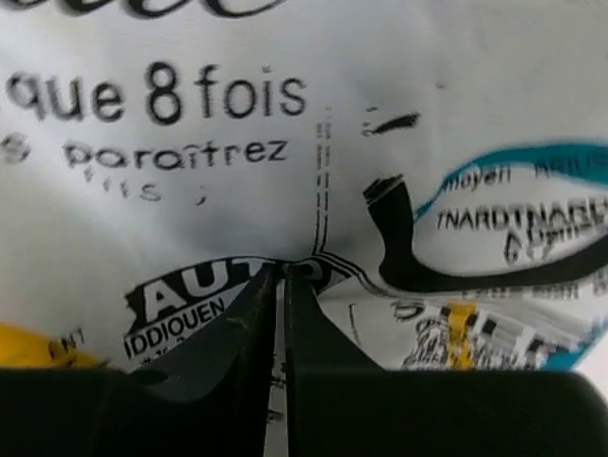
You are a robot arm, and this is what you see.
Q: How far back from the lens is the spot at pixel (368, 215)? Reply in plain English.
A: From where the picture was taken, the spot at pixel (368, 215) is about 139 millimeters away.
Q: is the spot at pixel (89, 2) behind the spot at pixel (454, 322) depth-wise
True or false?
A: False
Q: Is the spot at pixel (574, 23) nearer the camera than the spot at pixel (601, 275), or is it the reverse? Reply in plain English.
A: Between the spot at pixel (574, 23) and the spot at pixel (601, 275), the one closer to the camera is the spot at pixel (574, 23).
